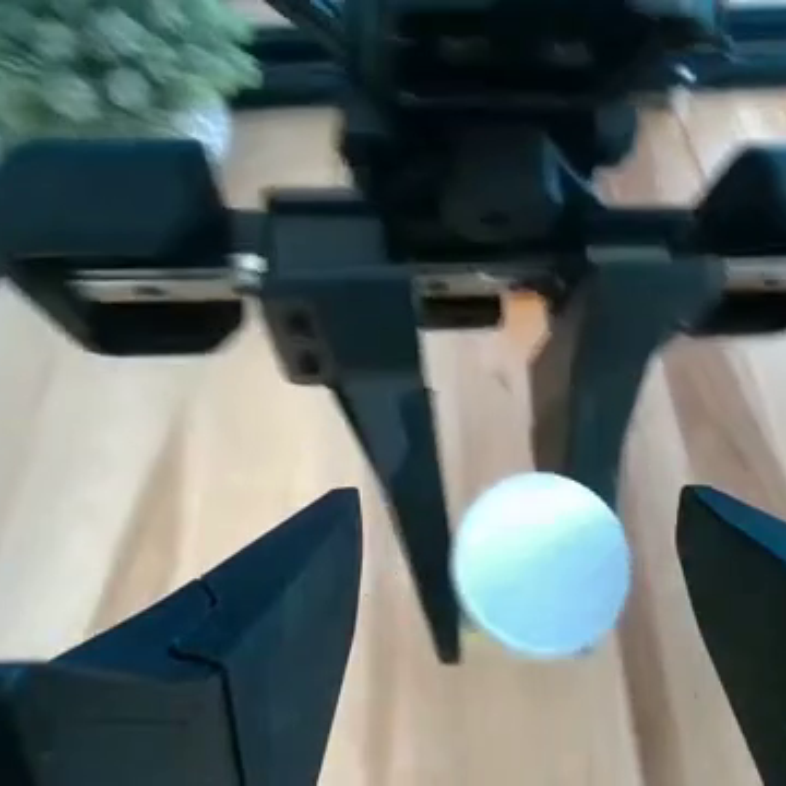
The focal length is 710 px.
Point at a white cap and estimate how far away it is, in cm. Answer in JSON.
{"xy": [540, 553], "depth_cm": 9.8}
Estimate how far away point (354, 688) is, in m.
0.27
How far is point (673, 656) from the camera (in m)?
0.28
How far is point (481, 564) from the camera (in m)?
0.10
